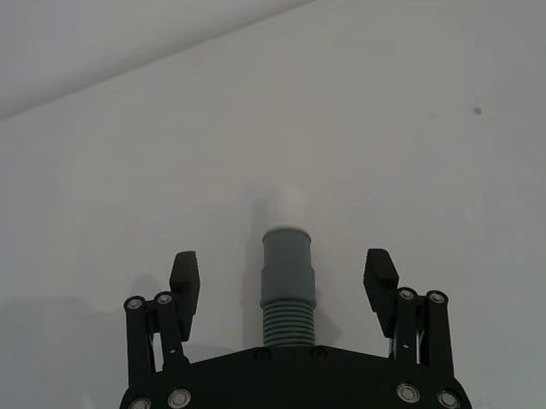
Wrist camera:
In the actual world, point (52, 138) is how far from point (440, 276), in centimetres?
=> 26.7 cm
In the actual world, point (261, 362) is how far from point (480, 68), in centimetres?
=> 31.1 cm
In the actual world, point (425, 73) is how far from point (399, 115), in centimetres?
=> 5.3 cm
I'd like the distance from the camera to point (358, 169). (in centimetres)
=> 26.7 cm
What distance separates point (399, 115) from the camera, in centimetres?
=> 29.2 cm
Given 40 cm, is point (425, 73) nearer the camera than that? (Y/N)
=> Y
